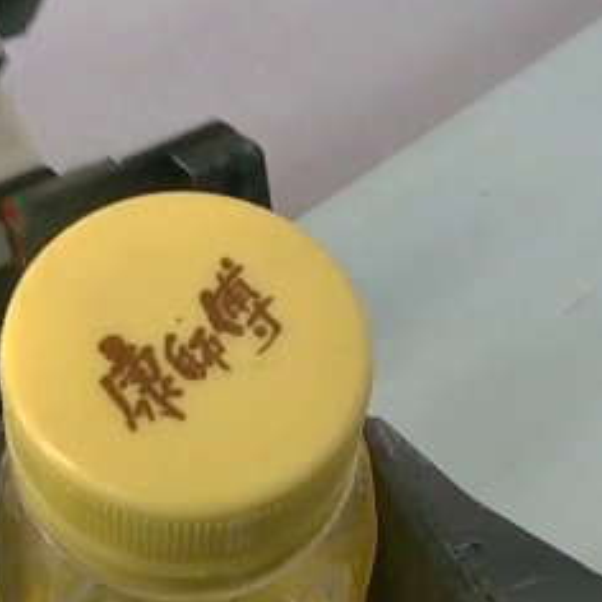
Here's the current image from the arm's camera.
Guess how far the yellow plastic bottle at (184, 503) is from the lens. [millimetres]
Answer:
around 84 mm
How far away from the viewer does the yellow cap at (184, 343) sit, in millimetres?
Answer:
around 92 mm
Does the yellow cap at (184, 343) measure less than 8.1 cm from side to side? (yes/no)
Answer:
yes
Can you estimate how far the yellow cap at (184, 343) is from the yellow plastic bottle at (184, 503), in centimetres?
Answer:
around 1.6 cm
